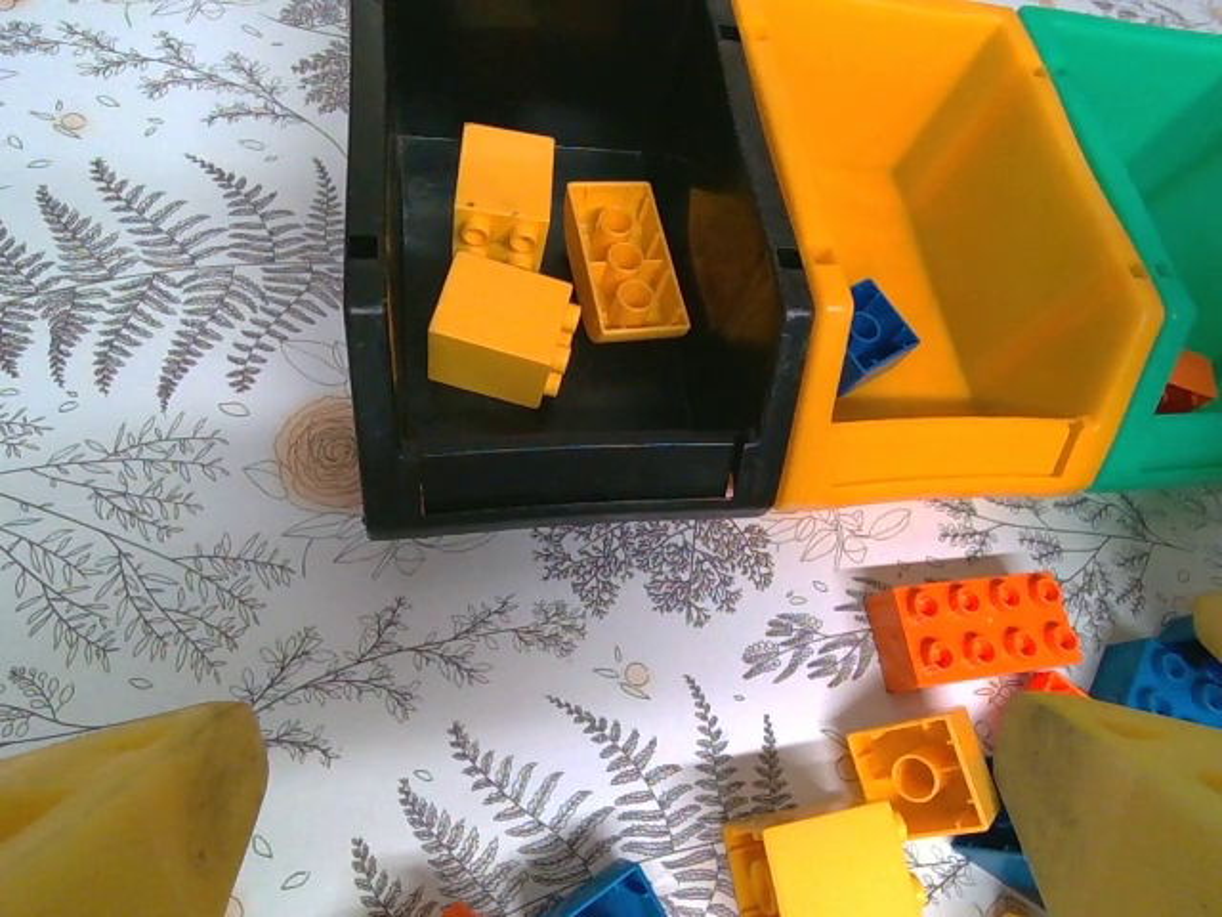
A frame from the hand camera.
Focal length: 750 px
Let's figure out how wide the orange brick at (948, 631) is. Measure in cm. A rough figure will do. 3 cm.
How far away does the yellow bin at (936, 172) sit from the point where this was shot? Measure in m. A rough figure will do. 0.31 m.
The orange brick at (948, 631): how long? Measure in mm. 66 mm.
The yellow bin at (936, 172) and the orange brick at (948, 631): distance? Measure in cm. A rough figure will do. 19 cm.
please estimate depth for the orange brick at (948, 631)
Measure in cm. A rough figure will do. 24 cm.
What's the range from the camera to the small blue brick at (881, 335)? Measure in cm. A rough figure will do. 27 cm.
